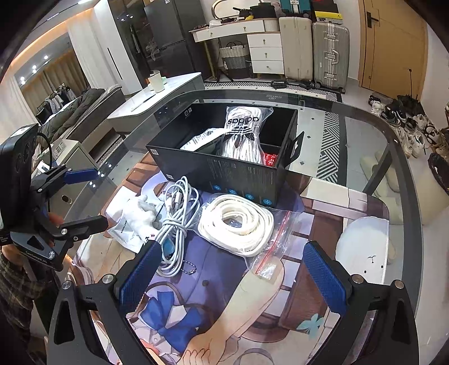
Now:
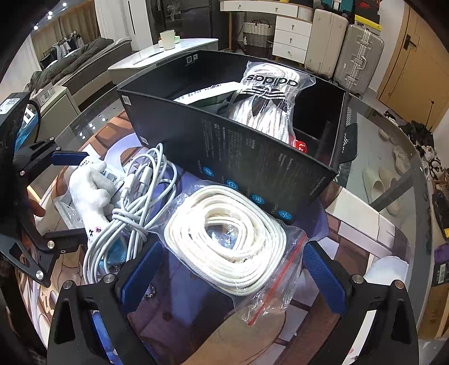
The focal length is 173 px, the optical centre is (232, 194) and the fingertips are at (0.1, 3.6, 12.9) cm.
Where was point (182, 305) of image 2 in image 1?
[214, 273]
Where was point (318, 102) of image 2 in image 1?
[279, 123]
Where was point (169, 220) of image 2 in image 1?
[200, 219]
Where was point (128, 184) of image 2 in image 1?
[170, 203]
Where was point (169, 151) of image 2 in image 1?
[190, 179]
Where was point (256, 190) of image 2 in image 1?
[246, 191]
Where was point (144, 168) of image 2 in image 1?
[176, 193]
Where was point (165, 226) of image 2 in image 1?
[198, 223]
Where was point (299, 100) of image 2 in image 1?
[265, 127]
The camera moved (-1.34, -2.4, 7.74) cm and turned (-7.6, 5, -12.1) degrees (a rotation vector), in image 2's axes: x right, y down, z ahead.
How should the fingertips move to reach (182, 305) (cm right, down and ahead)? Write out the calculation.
In image 1: (214, 273)
Lens distortion: too large to triangulate
Estimated depth ≈ 9.9 cm
Right of the camera ≈ -3.5 cm
Down from the camera ≈ 7.8 cm
Offset = (right, down, depth) − fingertips = (-3.5, 7.8, 9.9) − (0.1, 3.6, 12.9) = (-3.6, 4.2, -3.0) cm
Would closing now pinch that exact spot? no
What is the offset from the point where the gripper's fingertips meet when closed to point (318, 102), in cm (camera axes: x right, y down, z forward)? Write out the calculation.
In image 1: (279, 123)
Lens distortion: too large to triangulate
Estimated depth ≈ 13.7 cm
Right of the camera ≈ 8.4 cm
Down from the camera ≈ -9.1 cm
Offset = (right, down, depth) − fingertips = (8.4, -9.1, 13.7) − (0.1, 3.6, 12.9) = (8.3, -12.7, 0.8) cm
Would closing now pinch that exact spot? no
